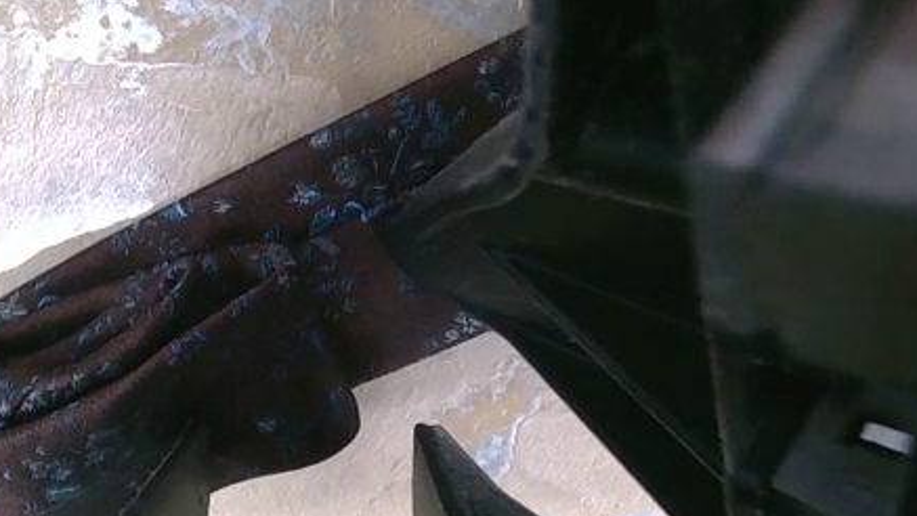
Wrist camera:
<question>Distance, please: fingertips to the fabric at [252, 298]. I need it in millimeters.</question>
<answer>I'd put it at 29 millimetres.</answer>
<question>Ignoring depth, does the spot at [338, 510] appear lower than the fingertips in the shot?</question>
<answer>Yes.</answer>
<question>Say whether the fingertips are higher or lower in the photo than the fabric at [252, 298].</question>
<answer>The fingertips are lower in the photo.</answer>
